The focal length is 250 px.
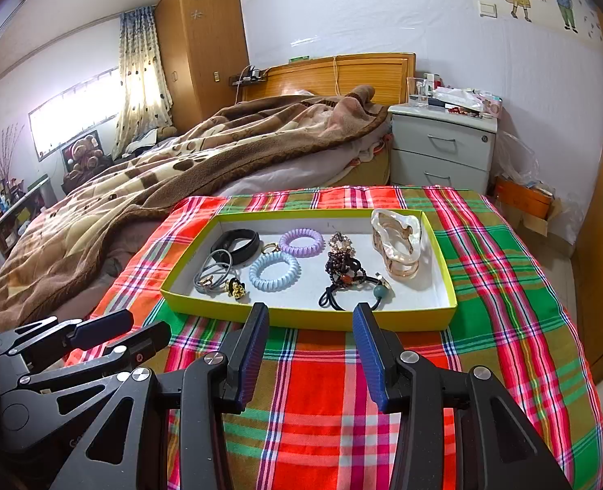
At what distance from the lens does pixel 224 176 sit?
22.68 inches

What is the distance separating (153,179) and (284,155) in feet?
1.664

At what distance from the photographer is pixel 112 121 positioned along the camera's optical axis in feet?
5.378

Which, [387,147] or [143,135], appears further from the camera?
[143,135]

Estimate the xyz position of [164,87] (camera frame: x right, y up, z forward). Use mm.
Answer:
(-1381, 1570, 1855)

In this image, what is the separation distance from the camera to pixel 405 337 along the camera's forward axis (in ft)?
0.617

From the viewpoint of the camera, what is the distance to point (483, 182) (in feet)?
2.206

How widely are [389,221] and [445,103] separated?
0.870 m

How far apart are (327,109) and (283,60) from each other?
965mm

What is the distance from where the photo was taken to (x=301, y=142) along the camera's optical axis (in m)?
0.680

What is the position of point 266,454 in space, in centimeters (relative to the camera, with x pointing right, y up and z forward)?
(-2.6, -14.3, 12.6)

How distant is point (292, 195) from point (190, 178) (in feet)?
1.002

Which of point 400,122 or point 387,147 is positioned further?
point 387,147

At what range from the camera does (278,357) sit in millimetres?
192

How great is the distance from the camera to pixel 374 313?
0.179 meters

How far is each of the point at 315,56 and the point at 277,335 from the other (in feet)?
5.779

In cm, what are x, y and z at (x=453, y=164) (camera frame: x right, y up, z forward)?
(52.4, 28.3, 72.3)

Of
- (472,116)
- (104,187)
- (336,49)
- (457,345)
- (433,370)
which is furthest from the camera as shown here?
(336,49)

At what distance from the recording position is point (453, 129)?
0.657 m

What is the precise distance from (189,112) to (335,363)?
2270mm

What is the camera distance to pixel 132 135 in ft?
6.186

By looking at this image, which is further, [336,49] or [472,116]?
[336,49]

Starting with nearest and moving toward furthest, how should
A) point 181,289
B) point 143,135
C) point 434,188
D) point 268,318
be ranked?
point 268,318 → point 181,289 → point 434,188 → point 143,135
